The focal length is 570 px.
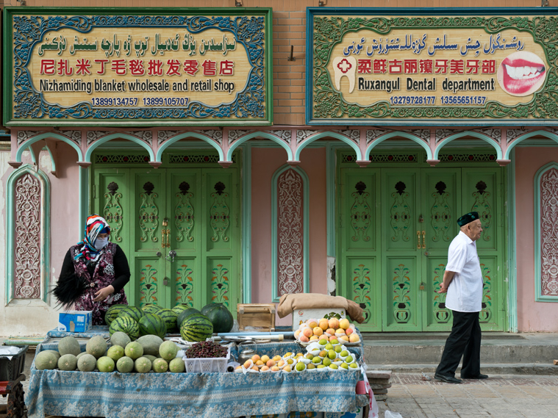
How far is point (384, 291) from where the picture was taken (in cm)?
816

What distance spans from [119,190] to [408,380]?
4.73 m

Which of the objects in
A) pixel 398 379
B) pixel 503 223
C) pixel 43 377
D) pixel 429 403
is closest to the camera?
pixel 43 377

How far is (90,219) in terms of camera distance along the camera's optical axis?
213 inches

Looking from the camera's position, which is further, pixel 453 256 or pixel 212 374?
pixel 453 256

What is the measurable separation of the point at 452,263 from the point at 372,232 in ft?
6.98

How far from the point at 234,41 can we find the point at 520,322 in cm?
550

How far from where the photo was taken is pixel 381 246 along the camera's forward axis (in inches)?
322

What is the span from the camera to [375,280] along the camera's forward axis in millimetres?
8214

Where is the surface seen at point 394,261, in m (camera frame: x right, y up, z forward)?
(1.66, -0.76, 8.23)

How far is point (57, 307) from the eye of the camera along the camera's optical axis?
797 cm

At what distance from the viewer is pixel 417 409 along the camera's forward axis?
542 centimetres

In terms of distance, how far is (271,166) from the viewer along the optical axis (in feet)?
27.2

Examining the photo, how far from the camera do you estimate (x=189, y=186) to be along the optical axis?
8286 millimetres

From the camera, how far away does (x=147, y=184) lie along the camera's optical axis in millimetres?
8292

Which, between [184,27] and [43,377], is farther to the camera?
[184,27]

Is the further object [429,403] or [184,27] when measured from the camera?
[184,27]

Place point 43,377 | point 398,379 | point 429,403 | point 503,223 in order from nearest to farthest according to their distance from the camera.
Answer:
point 43,377, point 429,403, point 398,379, point 503,223

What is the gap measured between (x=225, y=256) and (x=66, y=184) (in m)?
2.48

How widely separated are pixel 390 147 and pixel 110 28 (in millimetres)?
4063

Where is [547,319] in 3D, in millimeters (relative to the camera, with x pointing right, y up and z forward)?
(3773, -1550, 8011)

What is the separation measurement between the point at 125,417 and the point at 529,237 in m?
6.24

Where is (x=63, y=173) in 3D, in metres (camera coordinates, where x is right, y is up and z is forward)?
(-3.07, 0.51, 8.18)
